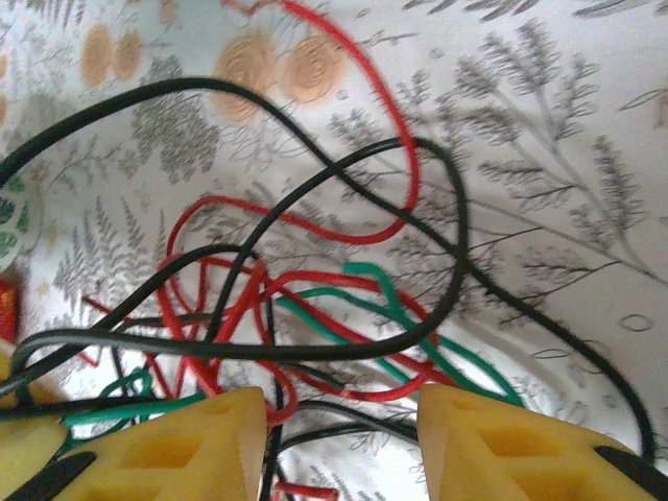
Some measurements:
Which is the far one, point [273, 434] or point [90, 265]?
point [90, 265]
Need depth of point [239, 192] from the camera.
~0.185 meters
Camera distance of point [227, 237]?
~0.190 meters
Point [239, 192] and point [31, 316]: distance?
~0.251 meters
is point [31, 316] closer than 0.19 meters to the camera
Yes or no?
no
